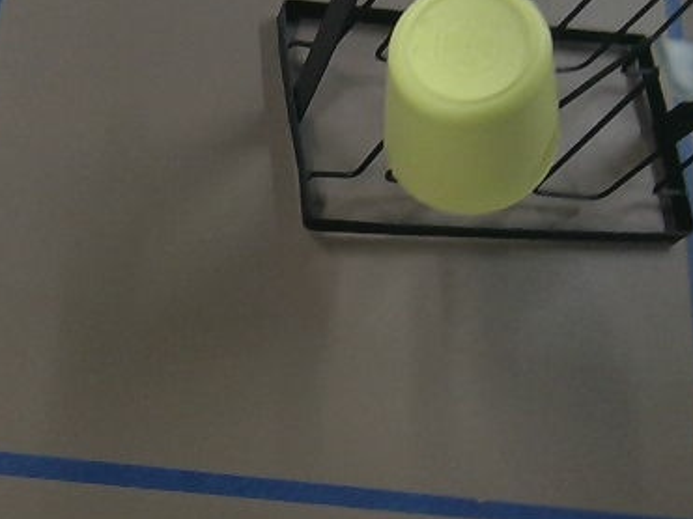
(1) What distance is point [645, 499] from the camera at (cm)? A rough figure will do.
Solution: 45 cm
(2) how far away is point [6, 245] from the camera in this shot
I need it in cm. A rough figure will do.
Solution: 40 cm
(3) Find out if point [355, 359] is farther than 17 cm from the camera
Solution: yep
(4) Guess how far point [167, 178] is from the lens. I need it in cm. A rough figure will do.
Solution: 43 cm
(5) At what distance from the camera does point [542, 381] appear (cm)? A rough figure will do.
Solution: 46 cm
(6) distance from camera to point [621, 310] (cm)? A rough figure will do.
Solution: 48 cm
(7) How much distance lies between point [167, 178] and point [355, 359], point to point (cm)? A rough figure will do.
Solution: 13 cm
